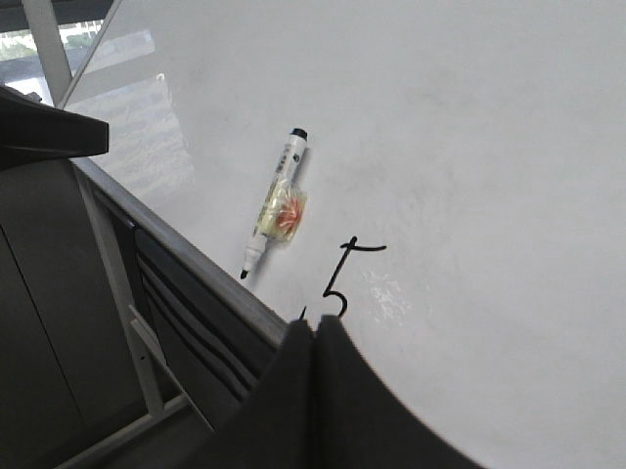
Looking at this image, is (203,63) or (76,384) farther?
(76,384)

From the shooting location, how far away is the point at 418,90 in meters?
0.355

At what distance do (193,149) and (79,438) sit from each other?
98.0 cm

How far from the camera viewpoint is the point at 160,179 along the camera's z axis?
535 mm

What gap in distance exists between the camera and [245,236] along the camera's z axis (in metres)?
0.421

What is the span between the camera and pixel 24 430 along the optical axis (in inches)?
42.02

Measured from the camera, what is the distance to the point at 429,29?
365 millimetres

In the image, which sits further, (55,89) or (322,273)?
(55,89)

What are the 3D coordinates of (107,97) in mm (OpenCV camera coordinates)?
(-293, -178, 675)

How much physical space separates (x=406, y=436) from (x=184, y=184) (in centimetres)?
46.8

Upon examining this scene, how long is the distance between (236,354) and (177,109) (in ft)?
0.950

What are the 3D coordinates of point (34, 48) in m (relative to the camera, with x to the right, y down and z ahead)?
(-0.440, -0.275, 0.753)

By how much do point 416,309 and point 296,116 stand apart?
0.687ft

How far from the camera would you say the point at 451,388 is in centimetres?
27.7

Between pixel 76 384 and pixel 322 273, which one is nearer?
pixel 322 273

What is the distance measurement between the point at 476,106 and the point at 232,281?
24.0 centimetres

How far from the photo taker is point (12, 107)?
29.4 centimetres

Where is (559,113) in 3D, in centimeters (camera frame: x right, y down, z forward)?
(14.4, -6.5, 28.6)

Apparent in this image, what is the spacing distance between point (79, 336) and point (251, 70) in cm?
82.7

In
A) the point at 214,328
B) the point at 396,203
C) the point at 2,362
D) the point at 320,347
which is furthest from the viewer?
the point at 2,362

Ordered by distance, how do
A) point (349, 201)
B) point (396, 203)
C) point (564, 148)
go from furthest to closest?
point (349, 201)
point (396, 203)
point (564, 148)

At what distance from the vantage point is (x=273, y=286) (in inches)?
15.10

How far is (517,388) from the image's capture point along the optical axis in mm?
256
